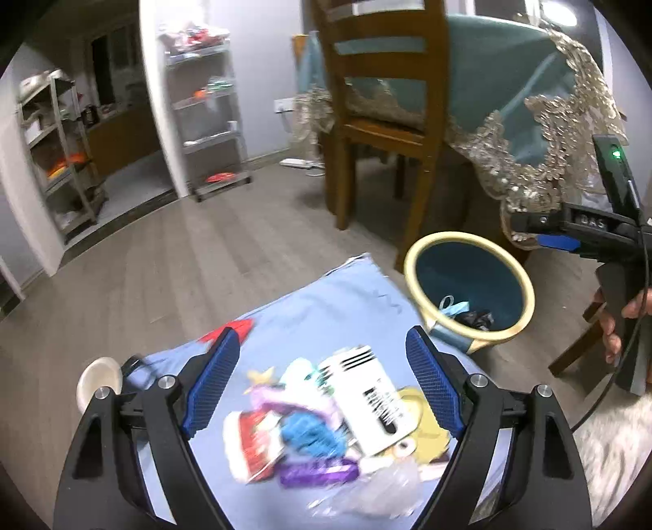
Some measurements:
Of the spot at pixel 419,195 and the spot at pixel 276,477, which is a longer way from the camera? Use a full sentence.
Answer:
Between the spot at pixel 419,195 and the spot at pixel 276,477, the more distant from the lens is the spot at pixel 419,195.
Where along the depth axis is the spot at pixel 379,175, counting from the camera? Use a full sentence.
Answer:
The spot at pixel 379,175 lies at roughly 133.6 centimeters from the camera.
Where along the depth axis is the spot at pixel 437,130, counting from the camera? Use a full sentence.
Answer:
The estimated depth of the spot at pixel 437,130 from the camera is 47.0 centimeters.
camera to the spot at pixel 438,280 distance pls
Use a full sentence.
Answer:
From where the picture was taken, the spot at pixel 438,280 is about 54.3 centimeters away.
